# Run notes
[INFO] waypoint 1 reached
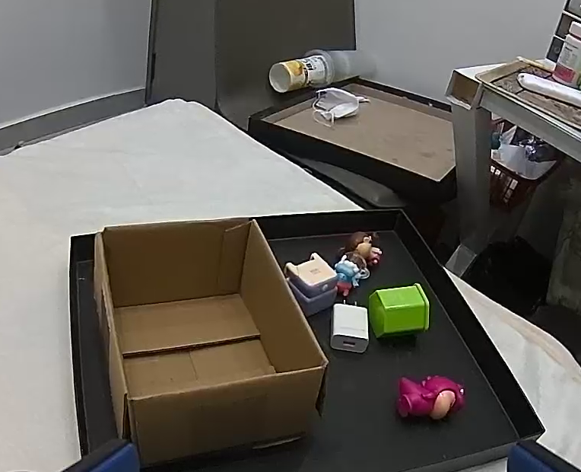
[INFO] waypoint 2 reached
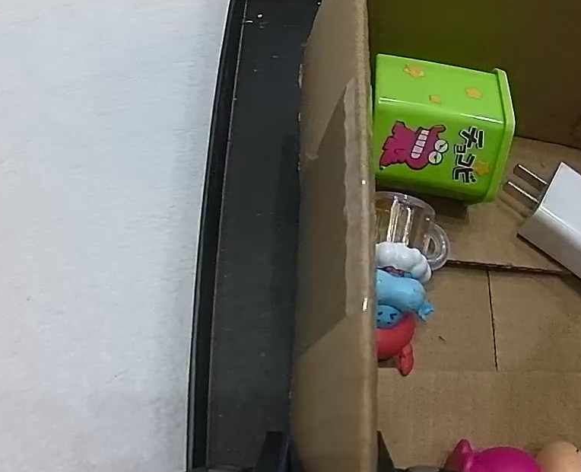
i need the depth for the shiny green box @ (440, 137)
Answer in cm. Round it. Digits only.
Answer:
19
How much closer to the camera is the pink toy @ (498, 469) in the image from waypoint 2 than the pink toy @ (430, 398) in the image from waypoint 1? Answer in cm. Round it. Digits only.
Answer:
34
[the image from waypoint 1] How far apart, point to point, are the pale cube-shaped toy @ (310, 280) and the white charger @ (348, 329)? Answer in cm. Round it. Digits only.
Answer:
6
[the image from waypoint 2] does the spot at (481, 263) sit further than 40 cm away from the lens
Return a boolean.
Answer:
False
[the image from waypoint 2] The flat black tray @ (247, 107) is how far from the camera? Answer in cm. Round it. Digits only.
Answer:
25
